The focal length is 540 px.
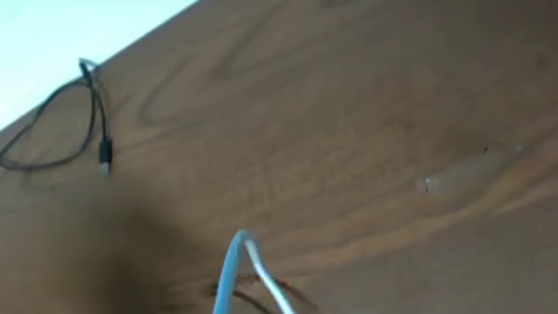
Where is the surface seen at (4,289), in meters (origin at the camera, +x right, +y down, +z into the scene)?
(-0.354, 0.171, 0.648)

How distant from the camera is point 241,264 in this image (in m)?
0.522

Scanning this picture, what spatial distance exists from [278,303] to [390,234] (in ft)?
0.388

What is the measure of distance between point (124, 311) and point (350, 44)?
360 millimetres

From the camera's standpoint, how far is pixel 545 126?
1.476 ft

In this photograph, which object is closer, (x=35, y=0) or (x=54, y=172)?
(x=35, y=0)

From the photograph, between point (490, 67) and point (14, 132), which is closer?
point (490, 67)

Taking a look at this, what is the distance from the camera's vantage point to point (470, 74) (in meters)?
0.486

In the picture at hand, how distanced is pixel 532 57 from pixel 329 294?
0.253 meters

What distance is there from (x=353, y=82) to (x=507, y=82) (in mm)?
128

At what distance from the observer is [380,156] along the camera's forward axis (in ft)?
1.629

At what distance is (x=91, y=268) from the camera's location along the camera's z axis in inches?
23.54

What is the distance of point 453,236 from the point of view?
0.452 meters

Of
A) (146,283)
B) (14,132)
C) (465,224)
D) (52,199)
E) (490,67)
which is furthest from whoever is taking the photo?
(14,132)

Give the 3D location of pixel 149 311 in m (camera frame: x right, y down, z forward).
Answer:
(-0.136, 0.163, 0.549)

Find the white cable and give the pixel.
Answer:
(228, 279)

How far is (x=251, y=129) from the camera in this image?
561mm

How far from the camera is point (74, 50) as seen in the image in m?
0.651
